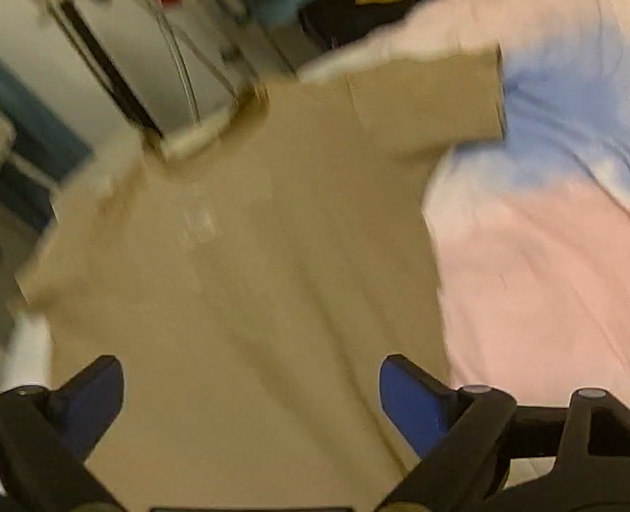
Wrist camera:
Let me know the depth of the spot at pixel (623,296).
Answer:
35.3 cm
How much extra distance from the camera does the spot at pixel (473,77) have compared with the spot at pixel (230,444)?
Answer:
10.4 cm
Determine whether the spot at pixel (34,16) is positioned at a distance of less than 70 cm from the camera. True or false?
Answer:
false
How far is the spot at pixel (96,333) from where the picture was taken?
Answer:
63.1 cm
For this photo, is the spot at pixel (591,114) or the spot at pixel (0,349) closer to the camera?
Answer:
the spot at pixel (591,114)
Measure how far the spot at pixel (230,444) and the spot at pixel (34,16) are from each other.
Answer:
179.2 cm
